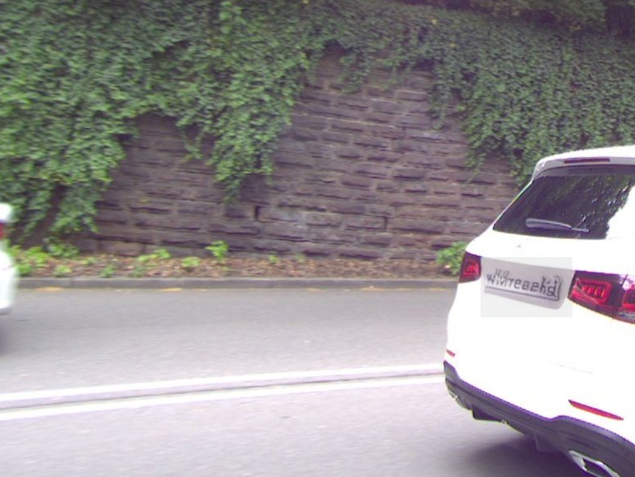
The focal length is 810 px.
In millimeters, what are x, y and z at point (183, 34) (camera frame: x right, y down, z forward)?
(-1702, -2555, 10852)

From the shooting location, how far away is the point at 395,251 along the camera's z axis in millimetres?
2933

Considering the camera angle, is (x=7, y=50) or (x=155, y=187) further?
(x=155, y=187)

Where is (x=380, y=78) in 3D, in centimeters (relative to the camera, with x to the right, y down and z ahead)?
(90, -220, 1155)

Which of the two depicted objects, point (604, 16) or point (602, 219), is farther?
point (604, 16)

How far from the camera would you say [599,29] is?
14916mm

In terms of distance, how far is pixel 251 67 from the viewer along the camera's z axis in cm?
1085

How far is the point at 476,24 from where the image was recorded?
11.7m

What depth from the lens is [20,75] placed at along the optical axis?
398 inches

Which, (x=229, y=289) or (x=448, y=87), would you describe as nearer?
(x=229, y=289)

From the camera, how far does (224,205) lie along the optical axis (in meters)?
11.1

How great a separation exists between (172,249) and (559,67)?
618cm

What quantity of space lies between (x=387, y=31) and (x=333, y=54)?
0.86m

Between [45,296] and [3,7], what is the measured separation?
514 cm

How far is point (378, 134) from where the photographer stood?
38.4 feet

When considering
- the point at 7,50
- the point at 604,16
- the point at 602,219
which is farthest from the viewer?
the point at 604,16

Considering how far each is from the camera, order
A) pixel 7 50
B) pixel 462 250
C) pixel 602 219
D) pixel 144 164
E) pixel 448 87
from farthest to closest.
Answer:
1. pixel 448 87
2. pixel 144 164
3. pixel 7 50
4. pixel 602 219
5. pixel 462 250

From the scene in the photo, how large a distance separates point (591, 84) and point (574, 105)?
18.6 inches

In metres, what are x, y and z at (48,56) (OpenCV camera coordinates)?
(-3.14, -2.09, 10.19)

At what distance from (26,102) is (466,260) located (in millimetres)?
8534

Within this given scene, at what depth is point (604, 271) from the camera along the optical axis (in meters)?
2.72

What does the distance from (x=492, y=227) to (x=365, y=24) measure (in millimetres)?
9125

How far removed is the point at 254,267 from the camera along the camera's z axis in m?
10.5
